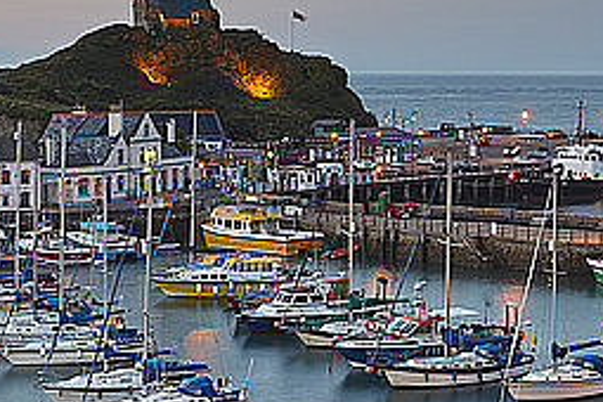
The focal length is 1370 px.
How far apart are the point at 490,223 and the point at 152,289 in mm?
17457

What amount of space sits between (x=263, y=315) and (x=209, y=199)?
32563mm

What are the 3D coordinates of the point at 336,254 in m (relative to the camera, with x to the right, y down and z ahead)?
(1.74, 2.59, 67.05)

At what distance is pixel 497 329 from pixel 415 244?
19883mm

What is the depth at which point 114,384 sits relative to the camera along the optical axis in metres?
36.4

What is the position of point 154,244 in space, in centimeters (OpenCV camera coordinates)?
(-696, 208, 6692)

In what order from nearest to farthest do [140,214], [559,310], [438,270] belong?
1. [559,310]
2. [438,270]
3. [140,214]

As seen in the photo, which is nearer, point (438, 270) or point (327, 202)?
point (438, 270)

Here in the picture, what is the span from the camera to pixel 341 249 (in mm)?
67898

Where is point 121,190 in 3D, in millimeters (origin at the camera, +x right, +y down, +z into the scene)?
(-10183, -631, 79876)

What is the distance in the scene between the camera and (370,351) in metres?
40.9

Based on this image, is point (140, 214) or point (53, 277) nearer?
point (53, 277)

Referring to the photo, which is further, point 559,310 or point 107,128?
point 107,128

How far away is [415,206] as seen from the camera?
253ft

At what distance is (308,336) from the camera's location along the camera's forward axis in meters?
44.2

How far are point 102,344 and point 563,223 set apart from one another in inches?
1201

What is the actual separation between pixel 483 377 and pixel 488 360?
48 centimetres

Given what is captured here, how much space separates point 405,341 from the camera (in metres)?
41.1

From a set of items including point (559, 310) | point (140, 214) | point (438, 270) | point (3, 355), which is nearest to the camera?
point (3, 355)

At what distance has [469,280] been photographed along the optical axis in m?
58.9

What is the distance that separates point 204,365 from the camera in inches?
1545

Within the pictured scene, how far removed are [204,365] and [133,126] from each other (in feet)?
139

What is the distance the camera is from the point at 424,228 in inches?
2556
